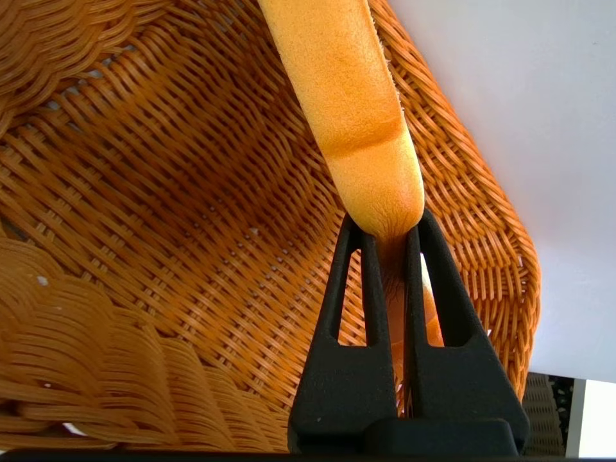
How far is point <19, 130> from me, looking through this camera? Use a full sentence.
Point <19, 130> appears at a camera distance of 6.5 in.
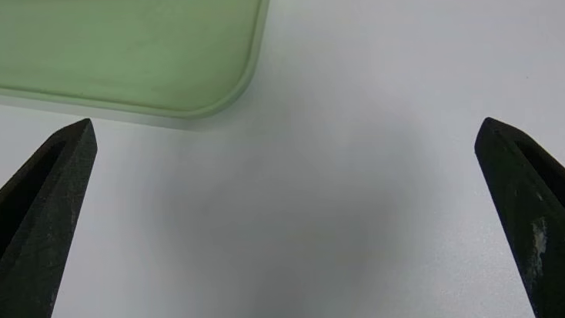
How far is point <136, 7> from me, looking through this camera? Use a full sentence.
Point <136, 7> appears at a camera distance of 10.8 in.
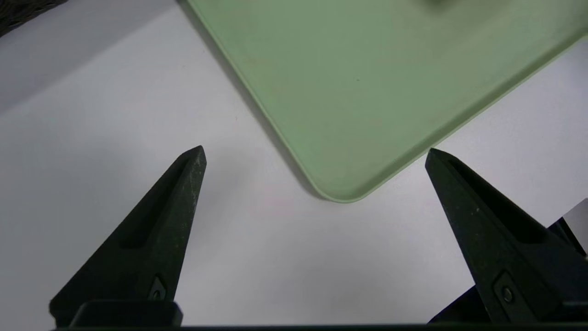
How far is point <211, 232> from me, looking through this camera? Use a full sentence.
Point <211, 232> appears at a camera distance of 10.1 in.
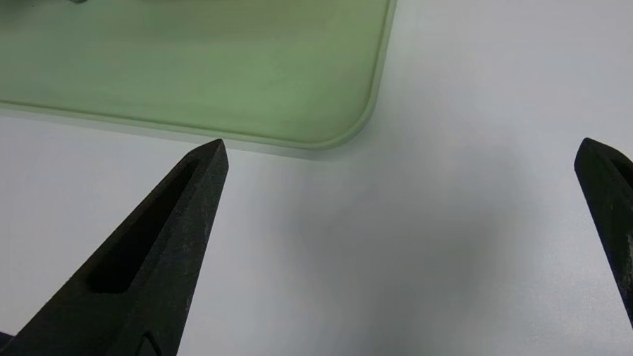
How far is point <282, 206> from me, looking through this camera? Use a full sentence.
Point <282, 206> appears at a camera distance of 10.4 in.
